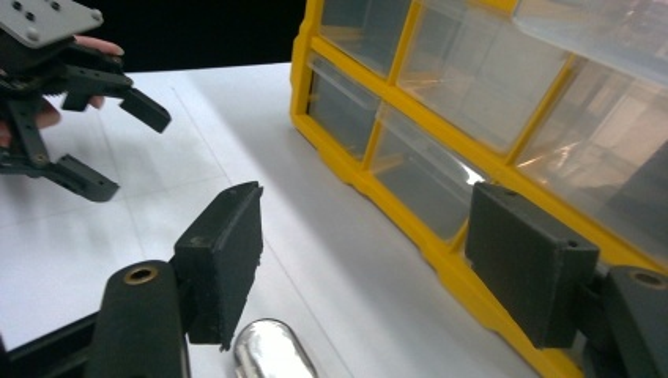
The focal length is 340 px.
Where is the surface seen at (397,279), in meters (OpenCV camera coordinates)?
(0.055, 0.078, 0.293)

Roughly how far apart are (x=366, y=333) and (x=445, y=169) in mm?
137

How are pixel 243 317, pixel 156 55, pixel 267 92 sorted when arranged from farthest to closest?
pixel 156 55
pixel 267 92
pixel 243 317

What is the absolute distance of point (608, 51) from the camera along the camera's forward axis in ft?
0.54

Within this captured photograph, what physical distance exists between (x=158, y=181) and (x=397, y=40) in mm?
254

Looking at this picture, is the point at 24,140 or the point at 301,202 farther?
the point at 301,202

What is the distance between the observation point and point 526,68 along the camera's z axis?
20.9 cm

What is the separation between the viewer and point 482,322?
271 mm

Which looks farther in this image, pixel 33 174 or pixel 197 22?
pixel 197 22

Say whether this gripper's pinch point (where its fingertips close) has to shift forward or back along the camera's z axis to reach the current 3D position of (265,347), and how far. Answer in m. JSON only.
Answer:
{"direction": "forward", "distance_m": 0.102}

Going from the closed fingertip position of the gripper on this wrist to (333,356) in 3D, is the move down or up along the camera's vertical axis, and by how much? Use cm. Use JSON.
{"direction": "down", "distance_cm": 11.0}

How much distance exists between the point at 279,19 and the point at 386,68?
3.535 feet

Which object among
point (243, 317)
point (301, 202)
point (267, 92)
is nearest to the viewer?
point (243, 317)

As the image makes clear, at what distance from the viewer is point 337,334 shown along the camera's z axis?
24.8 centimetres

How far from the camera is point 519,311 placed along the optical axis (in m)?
0.08

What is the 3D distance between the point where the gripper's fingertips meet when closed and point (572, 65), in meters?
0.16

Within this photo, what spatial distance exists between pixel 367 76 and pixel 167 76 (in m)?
0.32

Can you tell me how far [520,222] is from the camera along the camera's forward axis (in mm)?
79

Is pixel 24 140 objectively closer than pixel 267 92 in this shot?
Yes

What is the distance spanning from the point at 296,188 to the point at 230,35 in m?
1.01

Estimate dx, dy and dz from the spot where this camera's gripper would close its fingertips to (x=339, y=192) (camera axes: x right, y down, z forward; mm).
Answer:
(-2, -2, 252)

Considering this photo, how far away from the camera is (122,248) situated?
269 millimetres

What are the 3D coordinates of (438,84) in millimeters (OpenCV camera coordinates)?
(81, -80, 262)

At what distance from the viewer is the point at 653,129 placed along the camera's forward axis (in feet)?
0.55

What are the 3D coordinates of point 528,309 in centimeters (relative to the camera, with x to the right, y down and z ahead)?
(4.4, 2.8, 7.7)

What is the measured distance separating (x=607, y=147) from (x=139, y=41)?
119.5 centimetres

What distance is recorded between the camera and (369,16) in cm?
30.3
